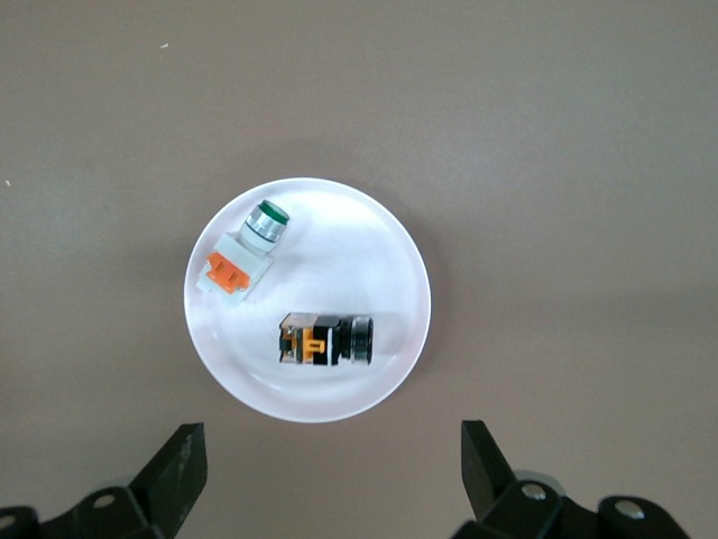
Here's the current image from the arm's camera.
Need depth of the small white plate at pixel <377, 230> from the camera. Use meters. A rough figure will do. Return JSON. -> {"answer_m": 0.32}
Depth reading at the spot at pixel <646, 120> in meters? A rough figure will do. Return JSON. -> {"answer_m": 0.30}
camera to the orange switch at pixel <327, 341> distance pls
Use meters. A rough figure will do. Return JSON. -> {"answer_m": 0.30}
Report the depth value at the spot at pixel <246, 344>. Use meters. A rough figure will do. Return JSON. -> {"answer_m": 0.35}
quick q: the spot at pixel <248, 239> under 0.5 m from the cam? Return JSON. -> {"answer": true}
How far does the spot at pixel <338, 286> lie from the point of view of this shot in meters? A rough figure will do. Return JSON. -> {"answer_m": 0.33}
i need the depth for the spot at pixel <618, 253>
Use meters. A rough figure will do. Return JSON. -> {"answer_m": 0.31}
